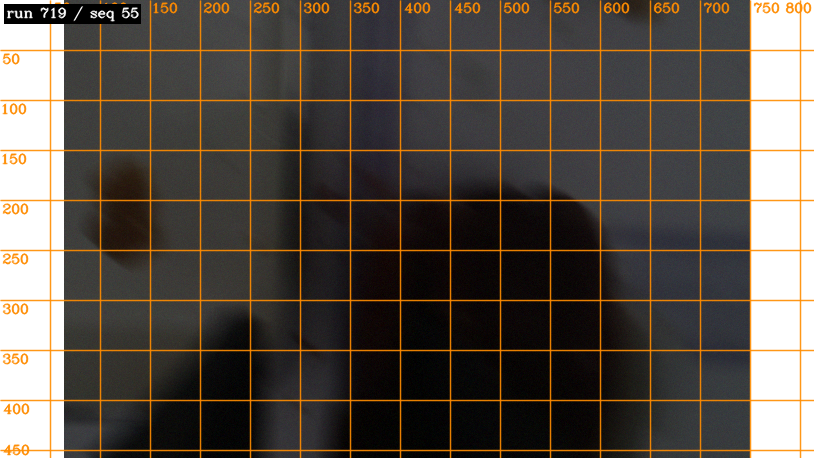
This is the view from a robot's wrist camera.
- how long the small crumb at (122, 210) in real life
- ~0.025 m
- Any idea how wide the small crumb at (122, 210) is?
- ~0.014 m
